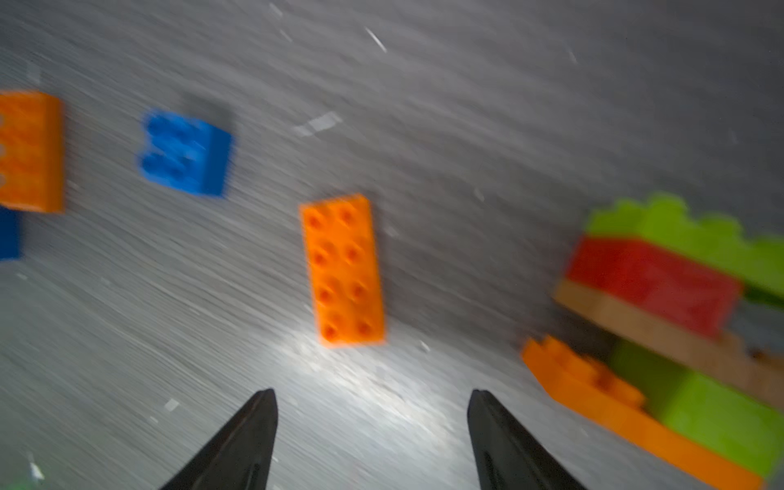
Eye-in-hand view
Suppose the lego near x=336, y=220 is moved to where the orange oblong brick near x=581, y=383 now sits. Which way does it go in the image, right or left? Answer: right
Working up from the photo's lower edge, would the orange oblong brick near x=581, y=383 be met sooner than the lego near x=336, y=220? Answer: yes
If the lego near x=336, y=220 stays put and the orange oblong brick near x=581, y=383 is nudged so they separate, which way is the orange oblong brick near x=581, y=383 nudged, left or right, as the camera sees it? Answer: right
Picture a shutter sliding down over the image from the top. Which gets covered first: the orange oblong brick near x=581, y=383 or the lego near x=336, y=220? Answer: the lego
